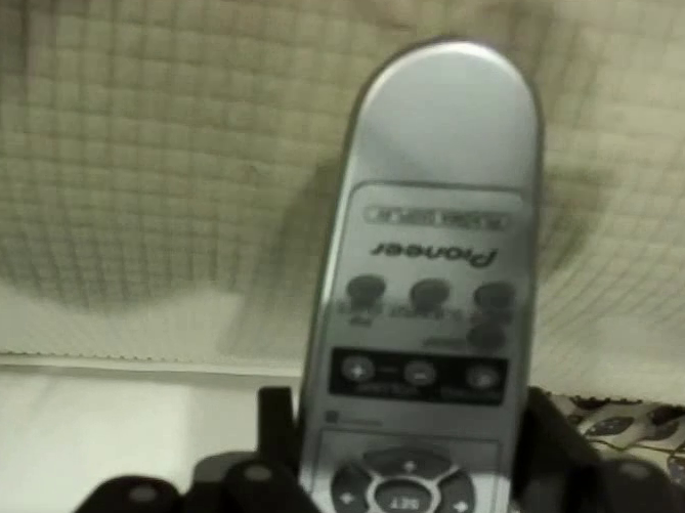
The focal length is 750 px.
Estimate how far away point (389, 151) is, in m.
0.14
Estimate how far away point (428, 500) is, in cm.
15.7
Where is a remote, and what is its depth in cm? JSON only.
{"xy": [419, 350], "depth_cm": 14.9}
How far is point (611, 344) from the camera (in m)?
0.26
